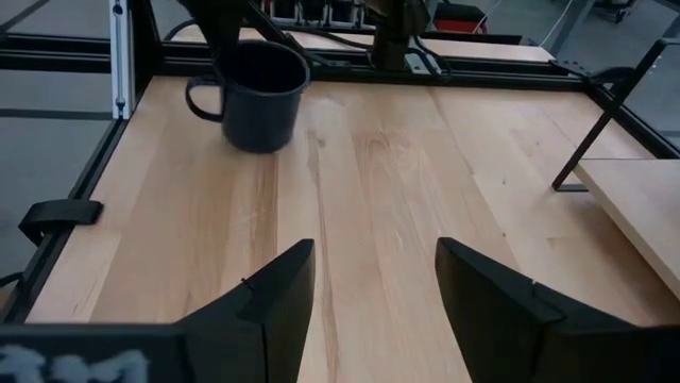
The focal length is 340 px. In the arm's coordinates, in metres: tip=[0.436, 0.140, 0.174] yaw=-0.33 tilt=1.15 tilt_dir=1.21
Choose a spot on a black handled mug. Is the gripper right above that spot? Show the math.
Black handled mug: pixel (255, 101)
Going straight down, the gripper lands: below the image
Offset right in the image ≈ -0.092 m
Offset up in the image ≈ 0.244 m
Image right, in the arm's axes = (cos(yaw), sin(yaw)) = (cos(-0.33), sin(-0.33)) = (0.946, -0.324)
Image up, in the arm's axes = (-sin(yaw), cos(yaw)) = (0.324, 0.946)
Move = offset right * image right + offset up * image up = -0.092 * (0.946, -0.324) + 0.244 * (0.324, 0.946) = (-0.008, 0.261) m
Target = tip + move = (0.436, 0.140) + (-0.008, 0.261) = (0.428, 0.401) m
Length of the move = sqrt((-0.008)^2 + 0.261^2) = 0.261 m
Lined up (within 0.02 m)? 0.261 >= 0.02, so no
